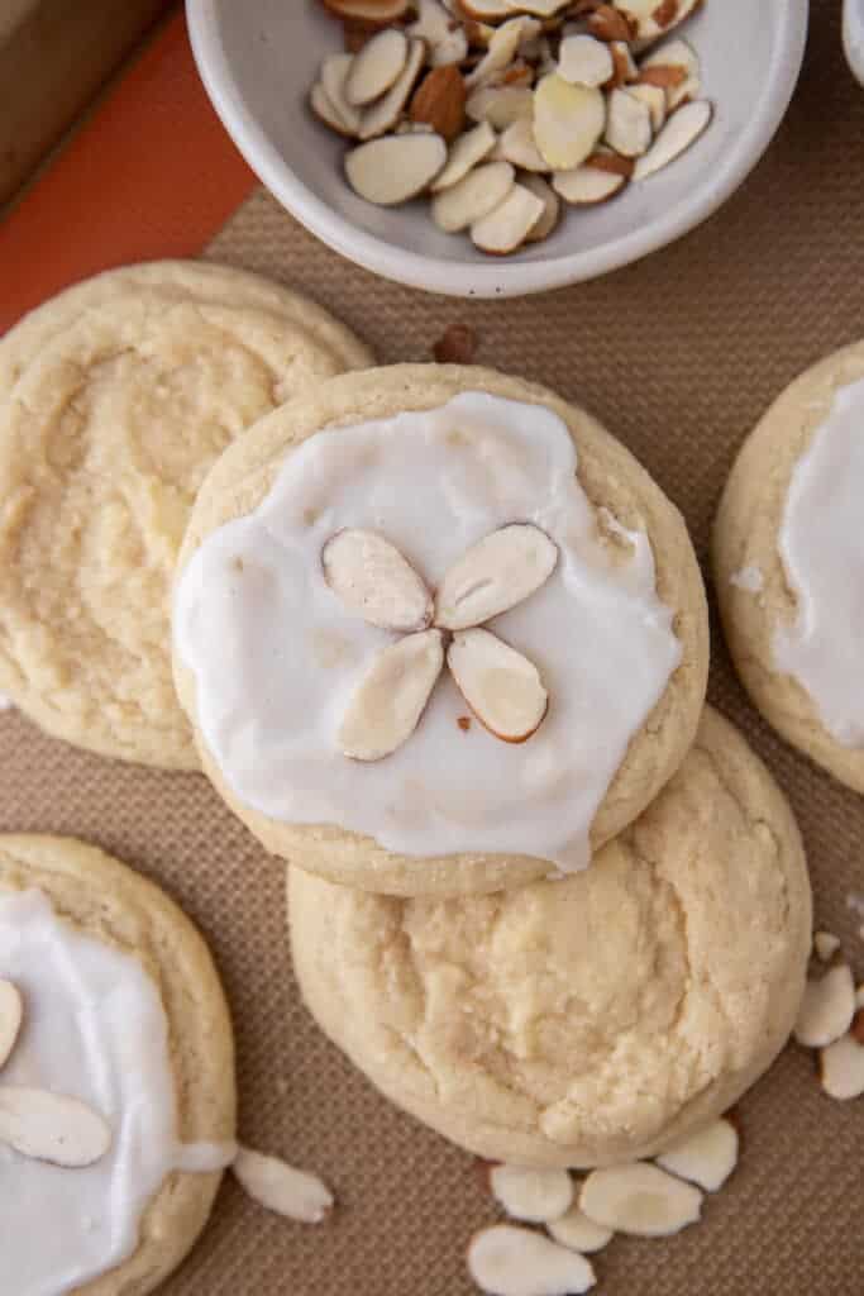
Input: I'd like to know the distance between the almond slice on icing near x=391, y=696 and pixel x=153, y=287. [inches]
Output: 3.6 in.
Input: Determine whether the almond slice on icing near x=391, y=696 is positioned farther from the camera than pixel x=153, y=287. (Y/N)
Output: N.
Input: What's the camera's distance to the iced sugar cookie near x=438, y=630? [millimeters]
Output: 273 mm.
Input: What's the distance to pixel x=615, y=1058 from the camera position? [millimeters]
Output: 306 mm.
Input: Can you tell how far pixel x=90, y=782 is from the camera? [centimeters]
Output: 32.8 cm.
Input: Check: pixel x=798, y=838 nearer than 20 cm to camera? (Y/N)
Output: N.
